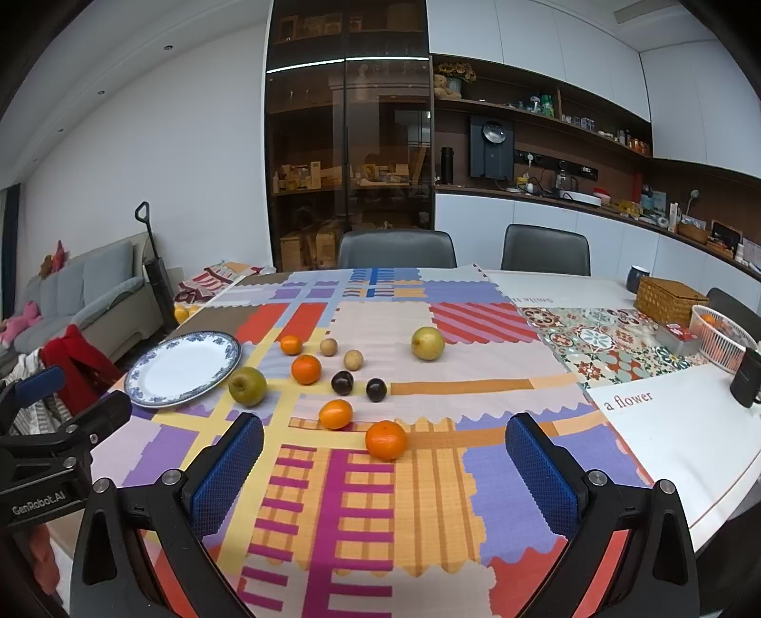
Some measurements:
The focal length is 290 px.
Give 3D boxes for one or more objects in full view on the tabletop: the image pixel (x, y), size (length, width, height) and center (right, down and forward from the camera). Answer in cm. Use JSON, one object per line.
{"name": "orange tangerine", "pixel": [385, 440], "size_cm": [3.6, 2.7, 3.2], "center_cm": [0.5, 12.9, 25.6]}

